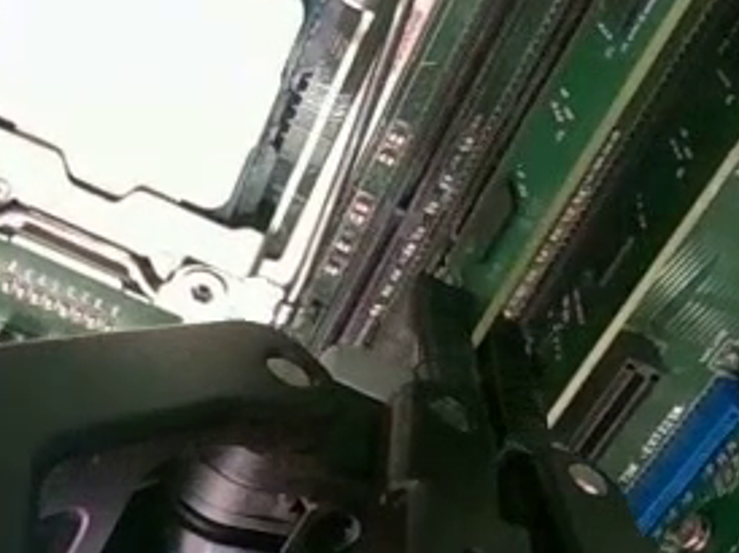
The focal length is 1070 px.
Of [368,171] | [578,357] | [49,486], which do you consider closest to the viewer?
[49,486]

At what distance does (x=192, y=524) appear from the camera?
0.109 m

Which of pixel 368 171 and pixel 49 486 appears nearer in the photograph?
pixel 49 486

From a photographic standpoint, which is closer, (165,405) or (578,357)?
(165,405)

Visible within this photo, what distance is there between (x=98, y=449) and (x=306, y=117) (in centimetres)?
8.9

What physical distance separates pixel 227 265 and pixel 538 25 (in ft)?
0.207

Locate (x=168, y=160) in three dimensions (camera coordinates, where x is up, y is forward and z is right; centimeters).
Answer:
(1.8, 17.3, -3.2)

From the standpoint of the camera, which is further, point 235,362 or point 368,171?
point 368,171

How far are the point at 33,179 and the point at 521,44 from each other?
81mm

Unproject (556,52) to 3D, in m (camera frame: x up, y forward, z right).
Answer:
(0.033, 0.164, 0.028)

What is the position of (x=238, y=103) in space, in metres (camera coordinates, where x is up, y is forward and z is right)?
(0.026, 0.168, -0.020)

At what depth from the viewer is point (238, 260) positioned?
0.181 metres

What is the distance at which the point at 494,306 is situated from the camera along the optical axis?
157mm

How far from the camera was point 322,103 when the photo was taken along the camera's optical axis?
6.65 inches

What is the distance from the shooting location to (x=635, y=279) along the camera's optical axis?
0.148 meters

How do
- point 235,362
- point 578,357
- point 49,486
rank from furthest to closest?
point 578,357, point 235,362, point 49,486

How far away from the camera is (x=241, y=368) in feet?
0.370

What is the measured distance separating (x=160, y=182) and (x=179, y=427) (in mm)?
82

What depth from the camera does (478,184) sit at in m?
0.175

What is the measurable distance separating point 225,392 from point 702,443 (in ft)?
0.352

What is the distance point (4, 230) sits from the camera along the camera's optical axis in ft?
0.605

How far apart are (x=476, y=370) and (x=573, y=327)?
2.7cm

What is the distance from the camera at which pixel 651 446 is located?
7.73 inches
